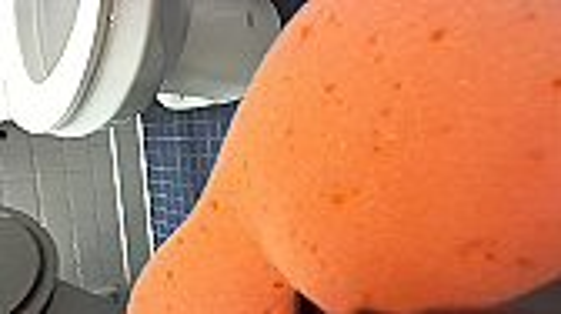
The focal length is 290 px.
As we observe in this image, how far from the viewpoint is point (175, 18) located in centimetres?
46.1

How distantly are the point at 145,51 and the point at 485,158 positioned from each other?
43.2 cm

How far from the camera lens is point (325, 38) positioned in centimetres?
7.0

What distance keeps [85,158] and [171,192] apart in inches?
12.04

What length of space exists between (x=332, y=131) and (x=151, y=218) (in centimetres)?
124.0

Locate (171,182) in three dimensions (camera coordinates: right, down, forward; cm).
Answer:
(-36.5, 8.1, 105.8)

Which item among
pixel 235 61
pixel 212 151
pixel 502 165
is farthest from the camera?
pixel 212 151

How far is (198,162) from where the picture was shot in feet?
3.12

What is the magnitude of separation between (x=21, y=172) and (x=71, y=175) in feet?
0.43

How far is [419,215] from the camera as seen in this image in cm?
6.1

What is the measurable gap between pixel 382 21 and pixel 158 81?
47.6cm

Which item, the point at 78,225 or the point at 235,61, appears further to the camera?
the point at 78,225

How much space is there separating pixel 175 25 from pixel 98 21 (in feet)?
0.43

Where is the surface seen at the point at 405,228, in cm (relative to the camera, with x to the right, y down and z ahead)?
(2.9, 1.5, 6.4)

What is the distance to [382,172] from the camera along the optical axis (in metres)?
0.06

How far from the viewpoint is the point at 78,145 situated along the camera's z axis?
97.2 cm

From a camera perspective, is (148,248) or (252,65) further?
(148,248)

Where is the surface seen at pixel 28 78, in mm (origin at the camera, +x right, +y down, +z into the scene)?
(-458, -152, 542)

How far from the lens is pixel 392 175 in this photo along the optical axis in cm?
6.2

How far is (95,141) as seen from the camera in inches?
39.96

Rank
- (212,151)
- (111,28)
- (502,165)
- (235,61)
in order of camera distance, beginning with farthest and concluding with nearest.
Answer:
1. (212,151)
2. (235,61)
3. (111,28)
4. (502,165)

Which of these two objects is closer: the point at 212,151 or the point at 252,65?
the point at 252,65

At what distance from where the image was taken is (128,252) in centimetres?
111.6
